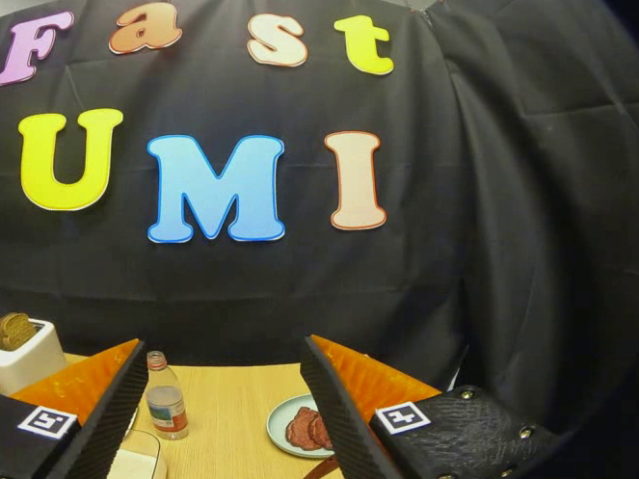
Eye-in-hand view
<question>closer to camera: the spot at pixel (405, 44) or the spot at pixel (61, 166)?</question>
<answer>spot at pixel (61, 166)</answer>
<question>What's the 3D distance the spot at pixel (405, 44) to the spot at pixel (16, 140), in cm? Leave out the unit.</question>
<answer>137.5</answer>
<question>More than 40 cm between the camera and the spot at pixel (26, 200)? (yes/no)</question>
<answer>yes</answer>
